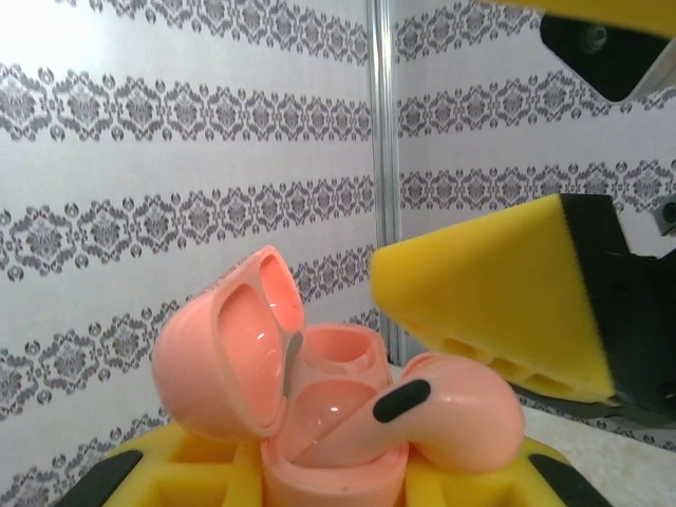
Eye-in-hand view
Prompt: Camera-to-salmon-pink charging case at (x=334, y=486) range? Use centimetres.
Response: 5.6cm

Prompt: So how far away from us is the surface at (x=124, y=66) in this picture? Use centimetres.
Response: 46.4cm

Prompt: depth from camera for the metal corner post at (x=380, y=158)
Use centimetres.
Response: 80.4cm

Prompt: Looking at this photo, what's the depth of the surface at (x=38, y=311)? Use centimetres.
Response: 42.3cm

